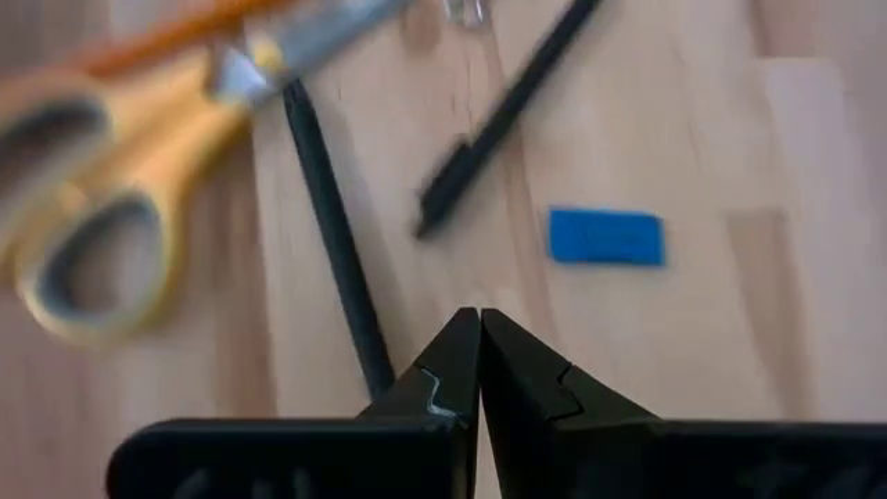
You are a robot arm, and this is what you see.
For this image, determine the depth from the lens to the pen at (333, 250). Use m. I'd estimate 0.149 m.
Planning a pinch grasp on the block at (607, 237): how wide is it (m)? I'd put it at 0.021 m.
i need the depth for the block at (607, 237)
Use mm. Roughly 167 mm.
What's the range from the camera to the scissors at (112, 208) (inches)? Roughly 5.4 in from the viewpoint.
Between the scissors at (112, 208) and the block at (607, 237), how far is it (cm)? My estimate is 16.6 cm.
